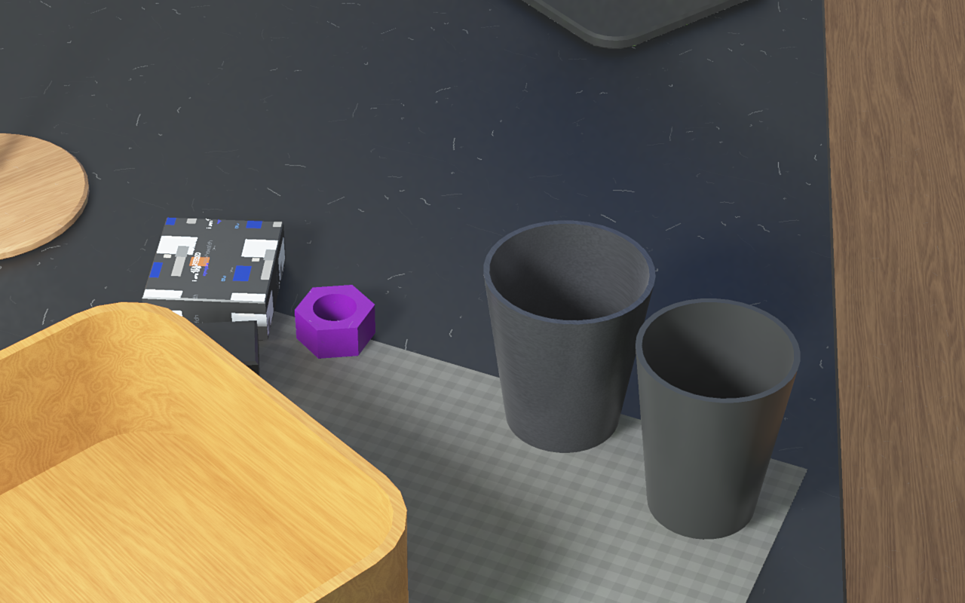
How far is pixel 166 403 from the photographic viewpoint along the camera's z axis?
101.4 cm

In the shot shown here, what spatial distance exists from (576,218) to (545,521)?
264 millimetres

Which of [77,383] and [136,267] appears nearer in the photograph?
[77,383]

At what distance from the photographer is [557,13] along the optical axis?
1.370 metres

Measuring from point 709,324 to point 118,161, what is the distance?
1.452 feet

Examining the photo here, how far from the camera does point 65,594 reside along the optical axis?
938 millimetres

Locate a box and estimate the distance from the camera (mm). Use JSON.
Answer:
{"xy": [219, 270], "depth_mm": 1099}

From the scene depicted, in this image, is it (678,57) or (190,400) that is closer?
(190,400)

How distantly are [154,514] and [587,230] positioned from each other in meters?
0.265

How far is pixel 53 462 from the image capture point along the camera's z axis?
3.301 ft

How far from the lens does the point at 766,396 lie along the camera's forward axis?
90.9cm

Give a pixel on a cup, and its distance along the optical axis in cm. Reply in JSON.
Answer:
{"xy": [709, 435], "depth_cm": 92.2}

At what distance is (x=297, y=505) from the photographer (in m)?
0.954

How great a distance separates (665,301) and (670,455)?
201 millimetres

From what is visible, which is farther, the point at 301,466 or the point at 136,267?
the point at 136,267

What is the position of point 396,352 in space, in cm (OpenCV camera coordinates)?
(-4.7, 2.8, 108.8)

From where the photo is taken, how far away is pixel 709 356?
0.981m

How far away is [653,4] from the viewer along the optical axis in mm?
1379

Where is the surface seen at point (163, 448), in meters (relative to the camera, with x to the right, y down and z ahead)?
(-0.166, 0.076, 1.020)
